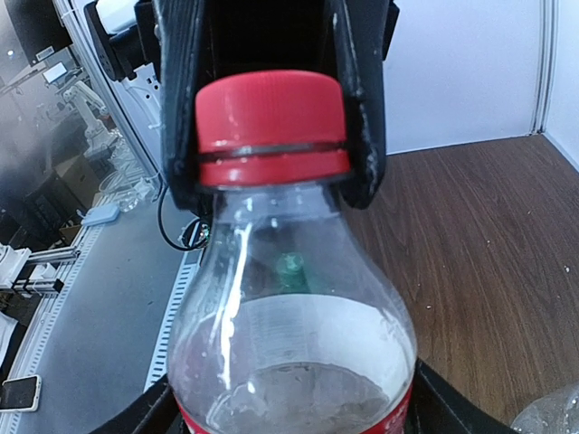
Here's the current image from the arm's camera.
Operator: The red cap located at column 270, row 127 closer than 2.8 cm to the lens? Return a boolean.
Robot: False
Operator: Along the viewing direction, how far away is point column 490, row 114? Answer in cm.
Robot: 59.3 cm.
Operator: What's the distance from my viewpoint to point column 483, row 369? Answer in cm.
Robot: 28.8 cm.
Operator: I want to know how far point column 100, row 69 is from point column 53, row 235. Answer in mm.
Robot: 2338 mm.
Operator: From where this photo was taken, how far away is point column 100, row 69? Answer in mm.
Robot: 546 mm.
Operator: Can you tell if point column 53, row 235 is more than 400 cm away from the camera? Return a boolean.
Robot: False
